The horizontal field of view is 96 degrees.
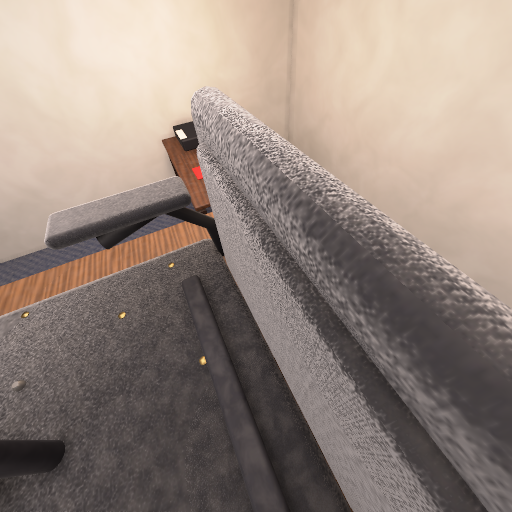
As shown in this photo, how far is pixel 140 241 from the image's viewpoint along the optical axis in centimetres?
141.7

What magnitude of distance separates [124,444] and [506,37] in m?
2.118

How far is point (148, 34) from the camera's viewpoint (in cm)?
172.7

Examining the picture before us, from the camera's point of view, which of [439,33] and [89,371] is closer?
[89,371]

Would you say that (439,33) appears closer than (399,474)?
No

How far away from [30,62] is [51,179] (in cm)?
86.8

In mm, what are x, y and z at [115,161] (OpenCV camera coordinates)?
(-1350, -908, 2205)

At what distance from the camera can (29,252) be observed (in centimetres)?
243.7

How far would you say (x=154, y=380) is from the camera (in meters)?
0.776

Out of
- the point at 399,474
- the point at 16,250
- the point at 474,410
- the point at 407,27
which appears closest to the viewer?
the point at 474,410

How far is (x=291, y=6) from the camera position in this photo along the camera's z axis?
6.498 ft

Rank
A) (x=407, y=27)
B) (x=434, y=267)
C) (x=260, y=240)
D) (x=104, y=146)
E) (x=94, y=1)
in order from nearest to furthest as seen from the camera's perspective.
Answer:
(x=434, y=267) → (x=260, y=240) → (x=407, y=27) → (x=94, y=1) → (x=104, y=146)

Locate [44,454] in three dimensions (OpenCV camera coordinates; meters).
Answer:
(-0.564, 0.529, 0.612)

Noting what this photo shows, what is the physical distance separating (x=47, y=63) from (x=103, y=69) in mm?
339

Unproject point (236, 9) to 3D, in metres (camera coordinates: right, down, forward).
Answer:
(-0.157, -1.979, 1.843)

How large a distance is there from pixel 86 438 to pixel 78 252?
2263 millimetres

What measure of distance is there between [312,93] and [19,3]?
2.126m

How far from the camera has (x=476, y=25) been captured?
1056 mm

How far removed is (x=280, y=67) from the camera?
226.8 centimetres

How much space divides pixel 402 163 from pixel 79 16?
2.413 metres

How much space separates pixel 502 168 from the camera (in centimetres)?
116.0

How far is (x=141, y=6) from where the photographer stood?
161.9cm

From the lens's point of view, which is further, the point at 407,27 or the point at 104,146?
the point at 104,146
